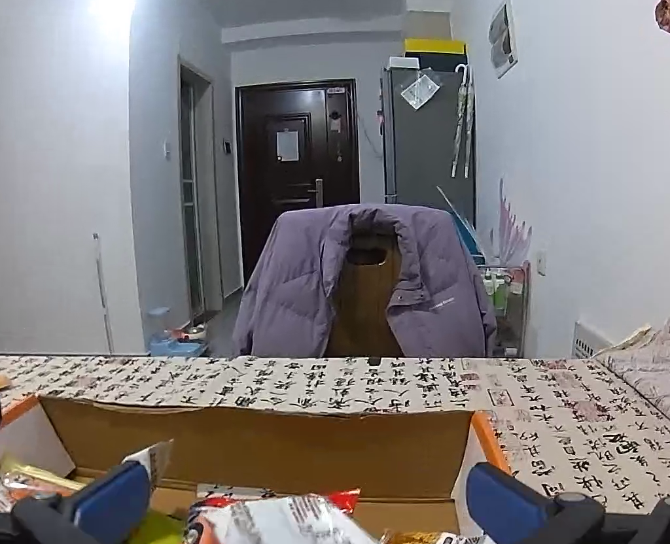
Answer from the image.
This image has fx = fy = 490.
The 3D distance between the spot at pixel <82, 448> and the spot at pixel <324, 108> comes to 4.59m.
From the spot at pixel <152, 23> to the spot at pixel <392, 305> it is 2.70m.
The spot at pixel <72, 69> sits 2.45m from the camera.
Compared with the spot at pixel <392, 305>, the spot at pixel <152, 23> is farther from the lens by 1.62m.
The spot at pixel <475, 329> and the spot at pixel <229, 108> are 4.05m apart.
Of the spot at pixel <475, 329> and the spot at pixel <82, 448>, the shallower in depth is the spot at pixel <82, 448>.
